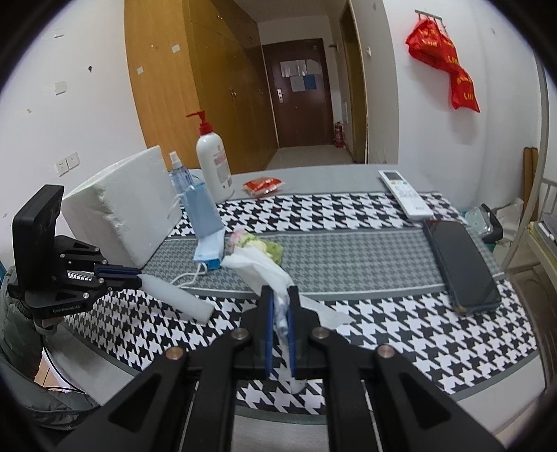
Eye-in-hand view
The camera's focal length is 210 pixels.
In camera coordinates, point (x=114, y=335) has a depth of 19 centimeters.
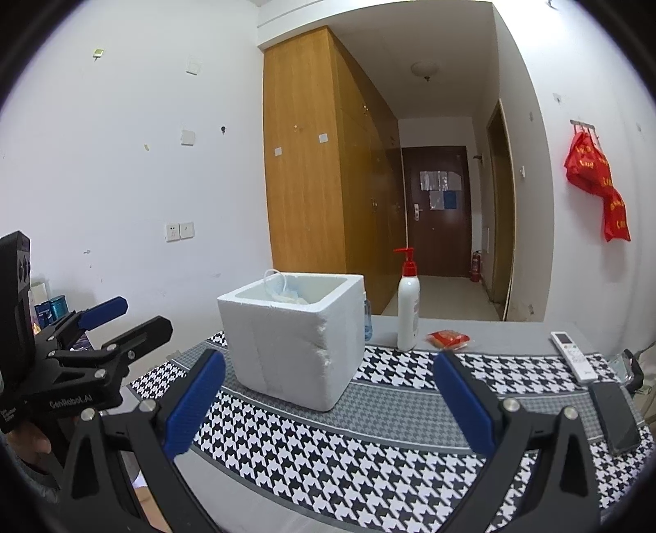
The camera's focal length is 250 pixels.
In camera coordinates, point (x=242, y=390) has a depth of 38 centimeters.
